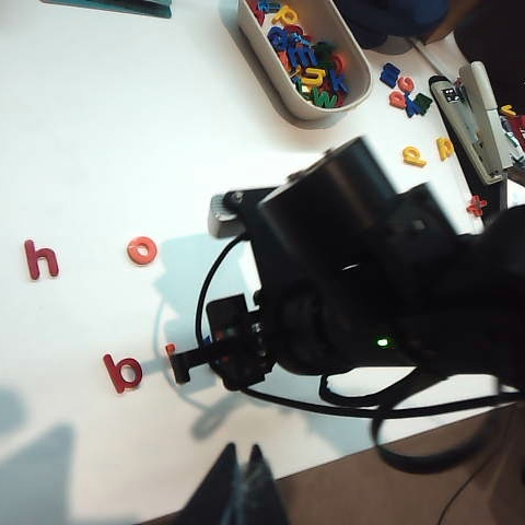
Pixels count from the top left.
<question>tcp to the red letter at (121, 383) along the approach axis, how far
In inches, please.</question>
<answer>9.0 in in the pointing direction.</answer>
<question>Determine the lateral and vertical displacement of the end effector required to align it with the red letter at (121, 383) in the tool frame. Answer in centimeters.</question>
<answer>Move 12.5 cm left and 19.1 cm down.</answer>
